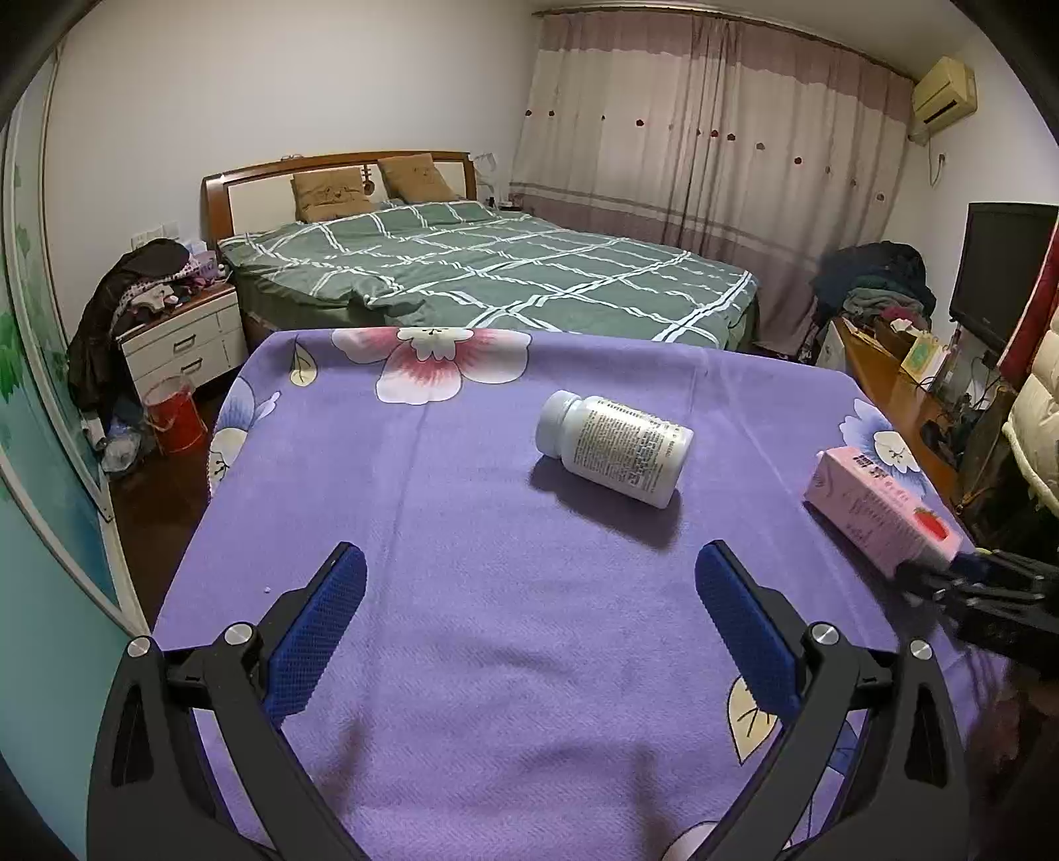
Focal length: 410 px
the white pill bottle near column 615, row 448 size along longest axis - 8 cm
breadth of the white pill bottle near column 615, row 448 - 5 cm
the white pill bottle near column 615, row 448 / the green checked bed near column 504, row 279 distance - 107 cm
distance from camera to the green checked bed near column 504, row 279 - 116 cm
